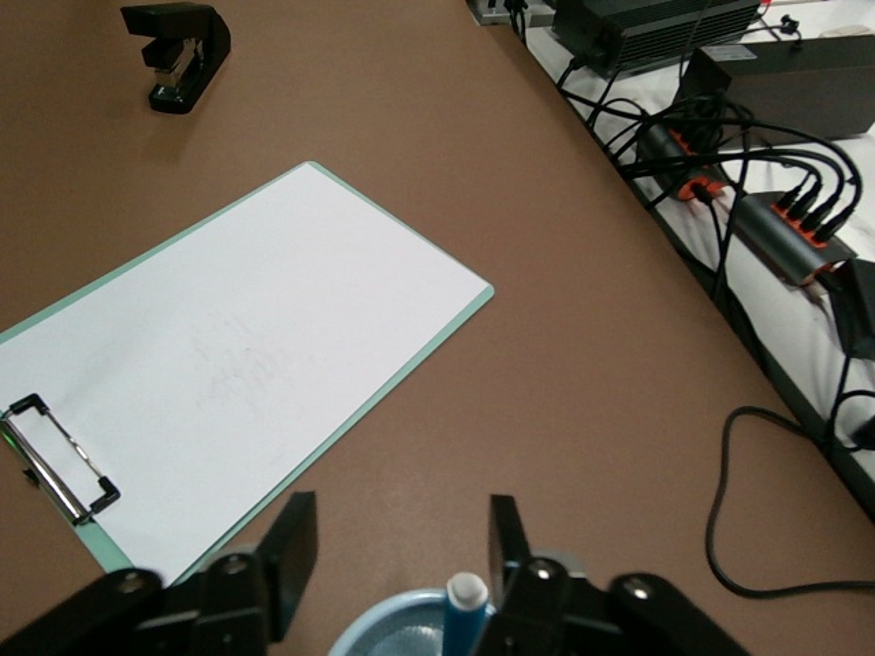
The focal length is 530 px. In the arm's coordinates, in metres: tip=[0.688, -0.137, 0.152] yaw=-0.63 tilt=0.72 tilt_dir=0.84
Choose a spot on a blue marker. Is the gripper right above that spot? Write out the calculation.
Blue marker: pixel (462, 610)
Where the gripper would land: (397, 597)
Error right in the picture ≈ 0.021 m
Error up in the picture ≈ -0.020 m
Picture right, in the arm's axes = (cos(yaw), sin(yaw)) = (cos(-0.63), sin(-0.63)) = (0.808, -0.589)
Picture up, in the arm's axes = (-sin(yaw), cos(yaw)) = (0.589, 0.808)
Move = error right · picture right + error up · picture up = 0.021 · (0.808, -0.589) + (-0.020) · (0.589, 0.808) = (0.005, -0.029) m
New position = tip + move = (0.688, -0.137) + (0.005, -0.029) = (0.693, -0.166) m
Distance to move = √(0.005² + (-0.029)²) = 0.029 m
Lined up (within 0.02 m)? 0.029 ≥ 0.02, so no
